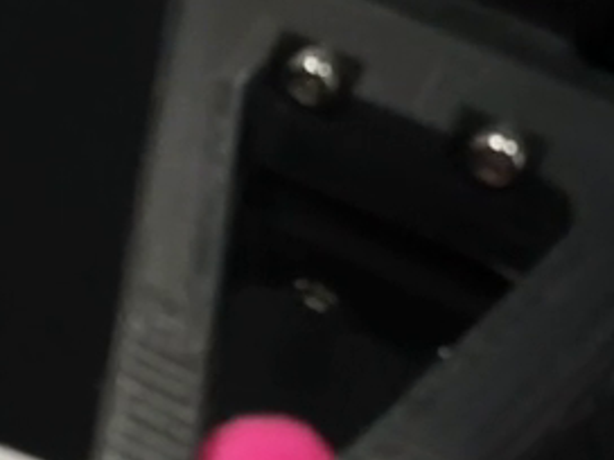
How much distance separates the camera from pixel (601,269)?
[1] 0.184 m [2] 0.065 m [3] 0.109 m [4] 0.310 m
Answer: 3
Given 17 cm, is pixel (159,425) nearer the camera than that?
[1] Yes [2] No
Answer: 1
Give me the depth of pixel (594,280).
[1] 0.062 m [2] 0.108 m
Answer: 2
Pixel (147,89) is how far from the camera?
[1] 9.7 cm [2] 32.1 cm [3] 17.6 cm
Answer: 2
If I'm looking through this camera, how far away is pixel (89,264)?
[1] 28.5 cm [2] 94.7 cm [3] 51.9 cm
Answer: 1
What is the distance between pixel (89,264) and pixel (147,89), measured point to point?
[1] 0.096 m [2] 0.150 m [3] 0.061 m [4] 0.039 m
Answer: 3
